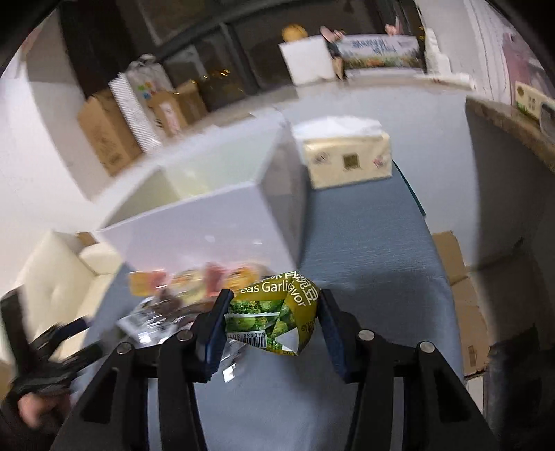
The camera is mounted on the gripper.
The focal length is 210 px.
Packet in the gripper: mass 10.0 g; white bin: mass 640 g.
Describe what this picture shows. A black two-fingered gripper holds a green and yellow patterned packet above a grey-blue table, with a white bin, several other packets and part of another gripper nearby.
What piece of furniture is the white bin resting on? Table
Give me the depth of the tissue pack located at [347, 156]. Measure in millimetres. Leave out the unit. 284
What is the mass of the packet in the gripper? The packet in the gripper has a mass of 10.0 g.
How far off is pixel [298, 224] from whoever took this picture, in millimetres? Leave out the unit. 258
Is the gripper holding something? Yes, a green packet.
Tell me how far into the scene the box located at [215, 222] sits, measured from the camera. Measure in millimetres. Leave out the unit. 192
What's the range from the camera to pixel [318, 87], in millimetres? Leave out the unit. 458
